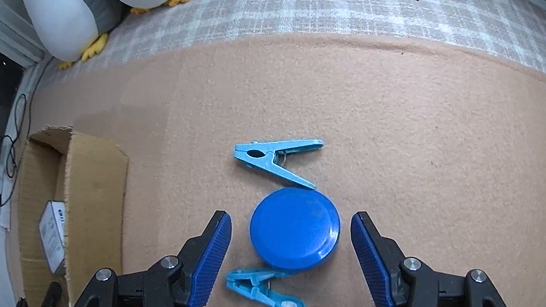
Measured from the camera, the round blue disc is 4.9 inches away.
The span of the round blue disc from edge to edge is 1.9 inches.
